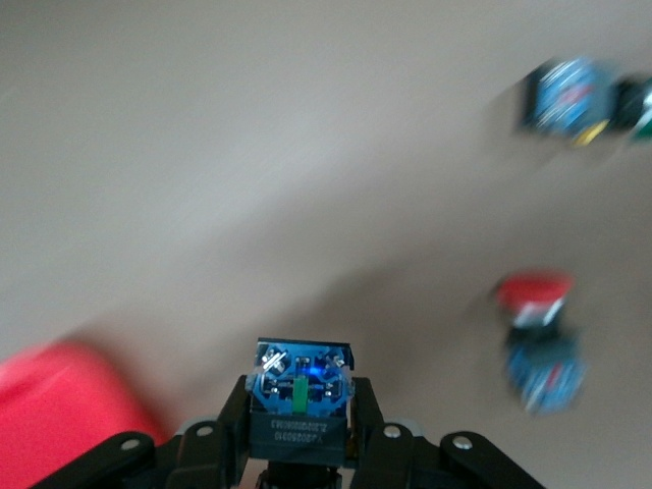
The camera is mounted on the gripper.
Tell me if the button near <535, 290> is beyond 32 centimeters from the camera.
no

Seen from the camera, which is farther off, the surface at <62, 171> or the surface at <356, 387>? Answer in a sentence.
Of the surface at <62, 171> and the surface at <356, 387>, the more distant from the viewpoint is the surface at <62, 171>.

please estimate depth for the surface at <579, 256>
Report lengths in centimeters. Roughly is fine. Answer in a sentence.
The surface at <579, 256> has a depth from the camera of 26 centimeters.

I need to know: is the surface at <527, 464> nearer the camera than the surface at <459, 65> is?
no

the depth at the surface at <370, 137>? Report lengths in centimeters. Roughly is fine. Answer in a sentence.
The surface at <370, 137> appears at a camera distance of 24 centimeters.

